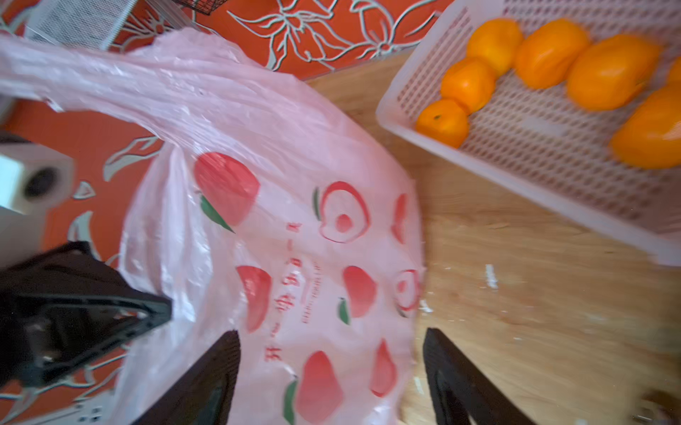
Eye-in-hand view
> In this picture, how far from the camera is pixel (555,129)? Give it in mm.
Somewhere near 318 millimetres.
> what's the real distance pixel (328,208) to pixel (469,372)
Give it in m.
~0.155 metres
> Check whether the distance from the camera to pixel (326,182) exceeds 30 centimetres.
No
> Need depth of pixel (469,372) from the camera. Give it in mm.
71 millimetres.
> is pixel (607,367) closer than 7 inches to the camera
No
